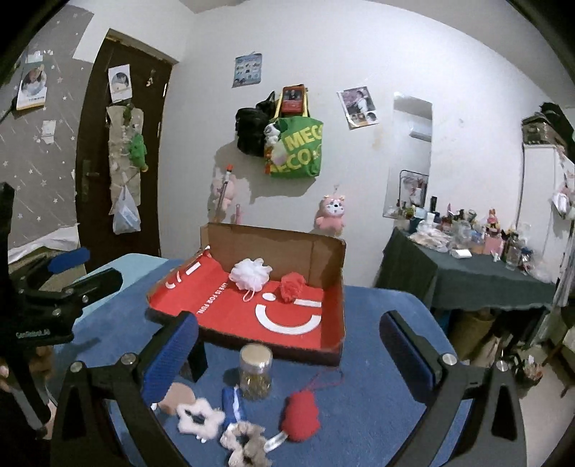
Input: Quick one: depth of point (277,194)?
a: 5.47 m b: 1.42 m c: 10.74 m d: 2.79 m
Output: b: 1.42 m
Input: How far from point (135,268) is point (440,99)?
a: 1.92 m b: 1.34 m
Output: a: 1.92 m
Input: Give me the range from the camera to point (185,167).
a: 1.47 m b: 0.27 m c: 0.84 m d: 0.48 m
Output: a: 1.47 m
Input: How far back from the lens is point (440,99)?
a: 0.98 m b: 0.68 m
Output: a: 0.98 m
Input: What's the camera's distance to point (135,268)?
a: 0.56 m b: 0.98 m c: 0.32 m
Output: a: 0.56 m
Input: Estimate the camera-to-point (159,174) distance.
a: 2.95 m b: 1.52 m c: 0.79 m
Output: b: 1.52 m
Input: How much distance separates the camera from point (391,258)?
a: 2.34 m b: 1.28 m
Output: b: 1.28 m
